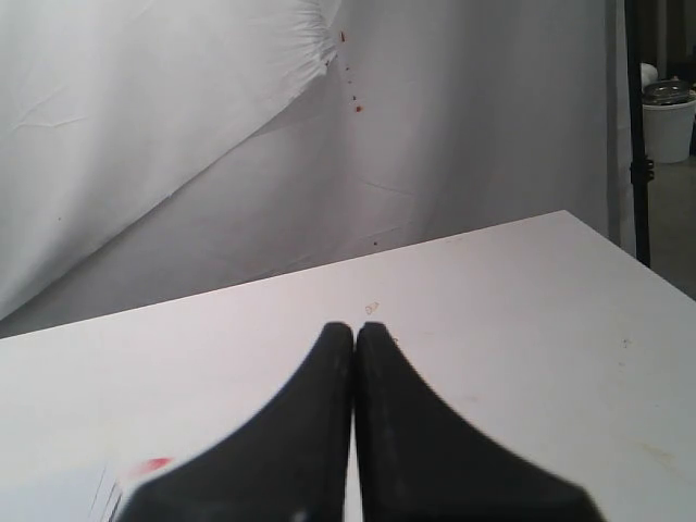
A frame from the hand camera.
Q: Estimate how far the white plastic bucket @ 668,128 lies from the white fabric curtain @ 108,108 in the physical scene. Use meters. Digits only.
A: 2.389
